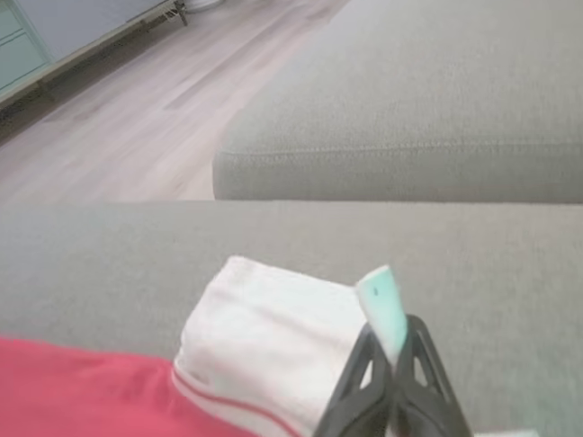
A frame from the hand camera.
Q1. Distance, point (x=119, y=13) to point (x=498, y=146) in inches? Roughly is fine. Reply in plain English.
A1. Best guess: 108 inches.

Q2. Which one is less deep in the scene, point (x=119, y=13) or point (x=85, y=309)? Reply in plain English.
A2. That would be point (x=85, y=309).

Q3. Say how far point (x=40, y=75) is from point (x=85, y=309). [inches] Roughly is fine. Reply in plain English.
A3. Somewhere around 94 inches.

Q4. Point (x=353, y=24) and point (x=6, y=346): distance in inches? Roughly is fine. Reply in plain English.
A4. Roughly 25 inches in a straight line.

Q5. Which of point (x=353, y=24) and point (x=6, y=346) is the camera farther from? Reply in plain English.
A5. Point (x=353, y=24) is deeper.

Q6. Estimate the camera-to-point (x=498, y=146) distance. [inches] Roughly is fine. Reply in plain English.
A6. The depth is 16 inches.

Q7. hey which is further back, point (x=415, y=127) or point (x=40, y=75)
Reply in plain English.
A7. I'd go with point (x=40, y=75).

